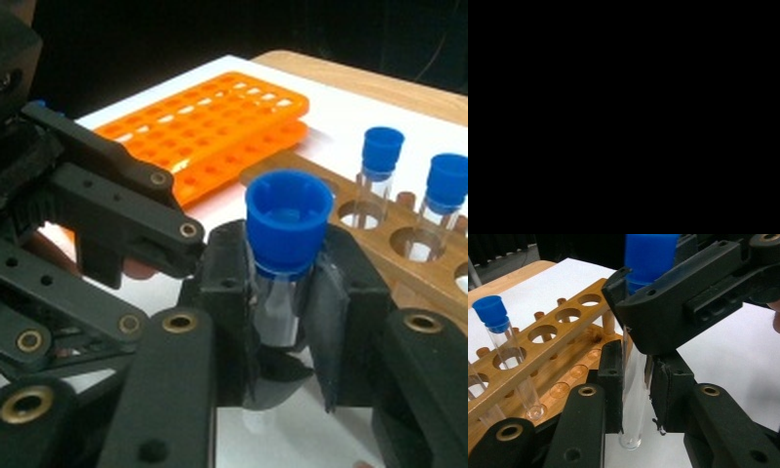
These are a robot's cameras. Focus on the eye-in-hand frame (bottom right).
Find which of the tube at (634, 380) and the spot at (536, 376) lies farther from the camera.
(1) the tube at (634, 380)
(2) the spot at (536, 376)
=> 2
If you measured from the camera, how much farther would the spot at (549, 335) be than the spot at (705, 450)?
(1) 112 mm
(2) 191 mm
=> 1
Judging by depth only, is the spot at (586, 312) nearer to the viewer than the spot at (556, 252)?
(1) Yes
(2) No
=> 1
